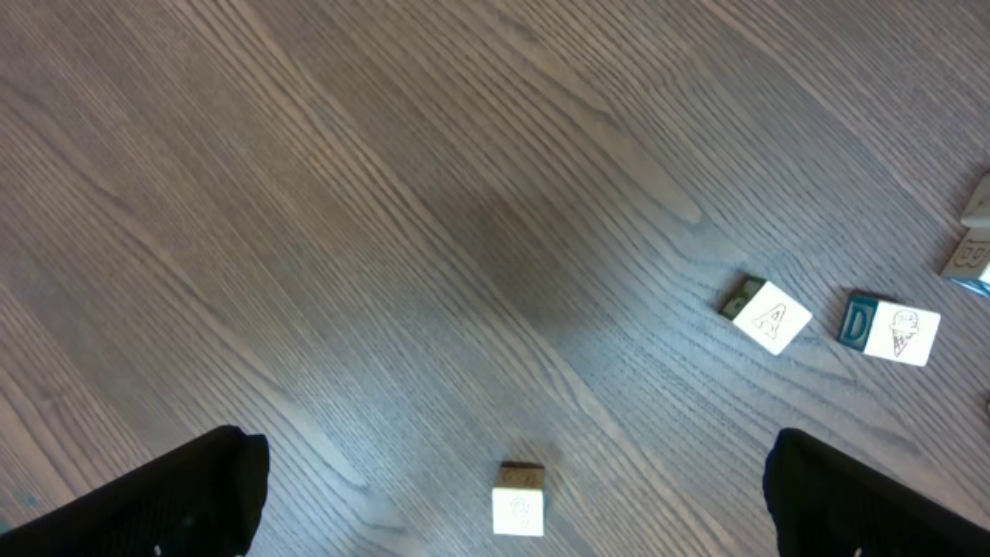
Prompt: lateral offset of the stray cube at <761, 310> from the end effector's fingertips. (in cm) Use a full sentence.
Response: To be in line with the stray cube at <761, 310>, the fingertips should slide 14.4 cm to the right.

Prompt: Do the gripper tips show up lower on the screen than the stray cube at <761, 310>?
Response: Yes.

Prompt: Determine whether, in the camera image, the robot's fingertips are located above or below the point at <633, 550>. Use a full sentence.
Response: In the camera image, the robot's fingertips are above the point at <633, 550>.

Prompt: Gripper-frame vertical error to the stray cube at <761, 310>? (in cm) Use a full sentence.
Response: The TCP, moving up or down in the gripper's own frame to center on the stray cube at <761, 310>, needs to go 6.2 cm down.

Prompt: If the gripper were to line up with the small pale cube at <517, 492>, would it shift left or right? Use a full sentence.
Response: In the photo, the small pale cube at <517, 492> is found to the right of the gripper.

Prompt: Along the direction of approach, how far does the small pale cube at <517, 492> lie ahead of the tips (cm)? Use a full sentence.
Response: The forward distance from the fingertips along the gripper's pointing direction to the small pale cube at <517, 492> is 14.4 cm.

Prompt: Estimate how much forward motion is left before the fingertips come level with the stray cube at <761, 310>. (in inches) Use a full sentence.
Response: The forward distance from the fingertips along the gripper's pointing direction to the stray cube at <761, 310> is 6.5 in.

